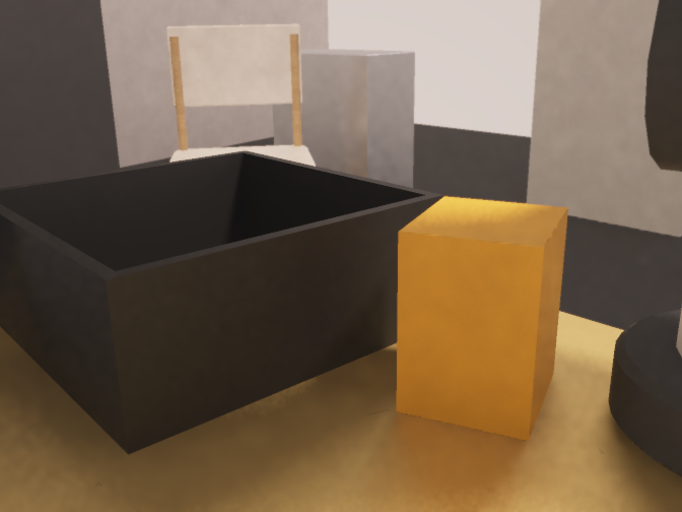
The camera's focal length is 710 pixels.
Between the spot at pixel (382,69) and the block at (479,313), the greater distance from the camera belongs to the spot at pixel (382,69).
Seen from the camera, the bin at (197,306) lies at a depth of 31.9 cm.
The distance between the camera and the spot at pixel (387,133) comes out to 244.2 cm.
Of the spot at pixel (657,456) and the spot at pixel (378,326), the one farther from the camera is the spot at pixel (378,326).
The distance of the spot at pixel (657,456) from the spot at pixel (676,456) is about 1.0 cm.
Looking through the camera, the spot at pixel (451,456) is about 30.8 cm away.
